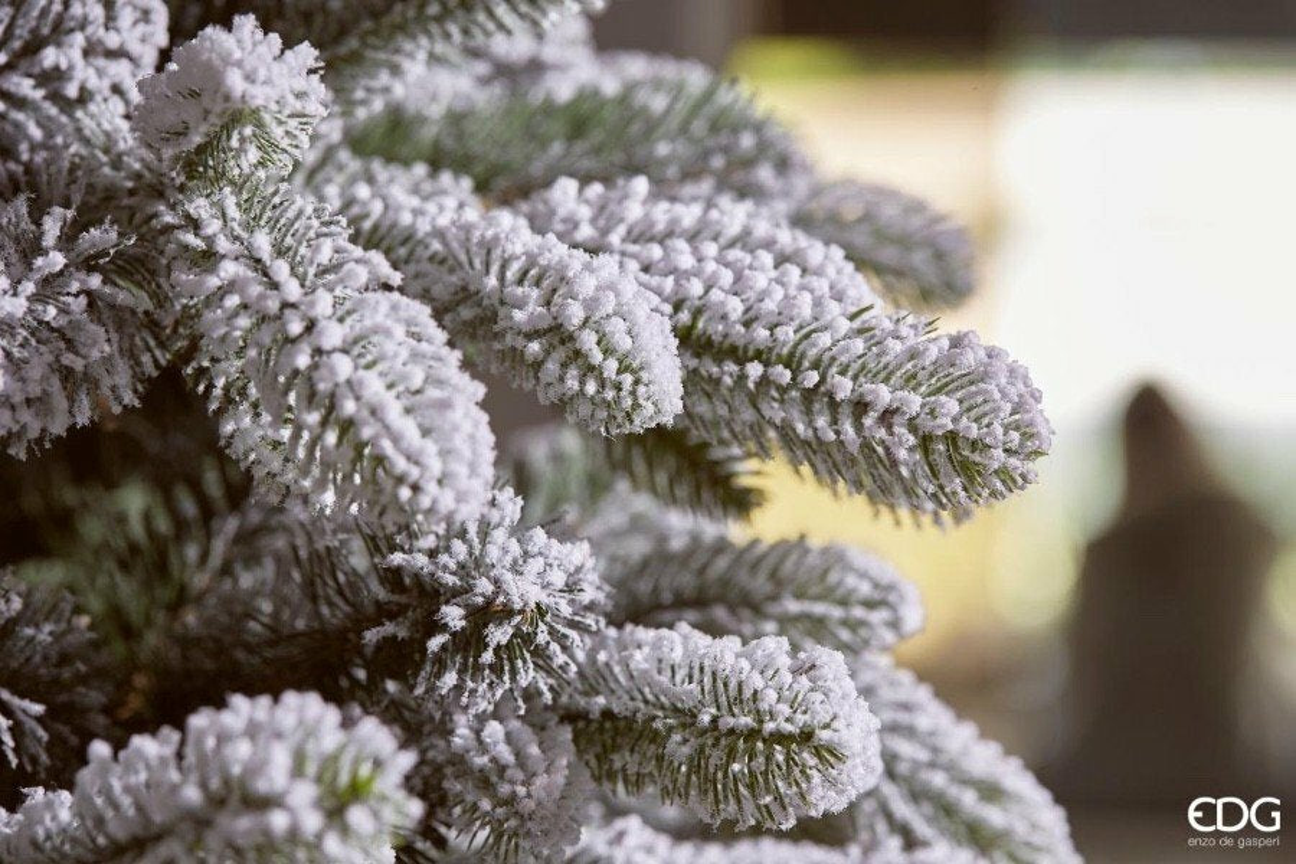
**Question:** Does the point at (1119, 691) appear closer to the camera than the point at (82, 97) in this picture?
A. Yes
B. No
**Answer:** B

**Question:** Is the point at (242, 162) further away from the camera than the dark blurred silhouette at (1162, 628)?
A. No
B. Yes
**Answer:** A

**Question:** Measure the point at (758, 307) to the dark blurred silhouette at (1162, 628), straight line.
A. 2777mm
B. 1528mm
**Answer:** A

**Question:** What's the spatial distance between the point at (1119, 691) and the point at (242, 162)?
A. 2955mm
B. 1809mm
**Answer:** A

